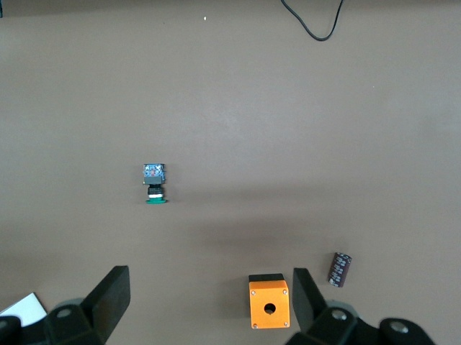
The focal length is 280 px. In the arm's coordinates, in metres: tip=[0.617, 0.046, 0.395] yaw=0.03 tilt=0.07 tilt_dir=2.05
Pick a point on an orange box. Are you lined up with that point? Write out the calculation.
Orange box: at (269, 292)
Where the gripper would land: (231, 193)
Offset right in the picture ≈ 0.070 m
Offset up in the picture ≈ -0.181 m
Picture right, in the arm's axes = (cos(yaw), sin(yaw)) = (cos(0.03), sin(0.03)) = (1.000, 0.030)
Picture up, in the arm's axes = (-sin(yaw), cos(yaw)) = (-0.030, 1.000)
Move = offset right · picture right + offset up · picture up = 0.070 · (1.000, 0.030) + (-0.181) · (-0.030, 1.000) = (0.075, -0.179) m
Target = tip + move = (0.617, 0.046) + (0.075, -0.179) = (0.692, -0.133) m
Distance to move = √(0.075² + (-0.179)²) = 0.194 m
Lined up (within 0.02 m)? 0.194 ≥ 0.02, so no
